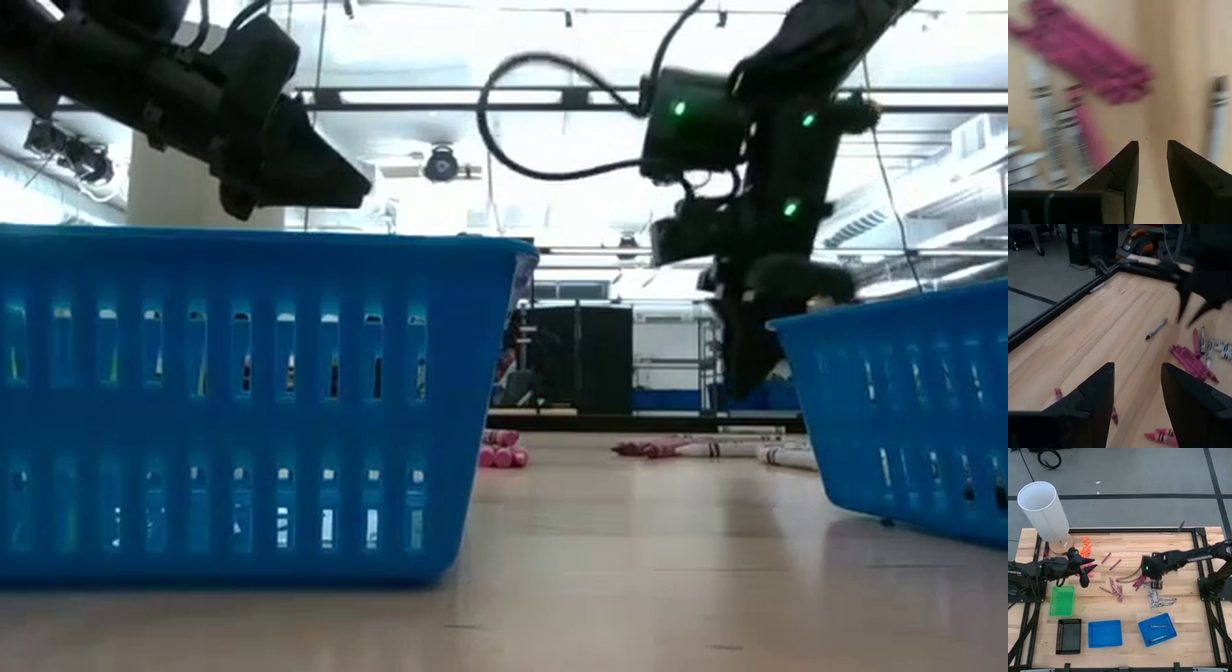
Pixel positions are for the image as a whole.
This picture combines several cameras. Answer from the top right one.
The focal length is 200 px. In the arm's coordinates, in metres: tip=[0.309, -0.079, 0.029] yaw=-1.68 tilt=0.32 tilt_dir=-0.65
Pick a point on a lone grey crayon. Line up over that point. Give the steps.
Lone grey crayon: pixel (1216, 118)
Spot straight below the gripper: (1142, 134)
Offset right in the image ≈ 0.058 m
Offset up in the image ≈ 0.010 m
Image right, in the arm's axes = (cos(yaw), sin(yaw)) = (cos(-1.68), sin(-1.68)) = (-0.109, -0.994)
Image up, in the arm's axes = (-sin(yaw), cos(yaw)) = (0.994, -0.109)
Move = offset right · image right + offset up · image up = 0.058 · (-0.109, -0.994) + 0.010 · (0.994, -0.109) = (0.004, -0.059) m
New position = tip + move = (0.309, -0.079) + (0.004, -0.059) = (0.313, -0.138) m
Distance to move = √(0.004² + (-0.059)²) = 0.059 m
Lined up before the move (within 0.02 m)? 0.059 ≥ 0.02, so no
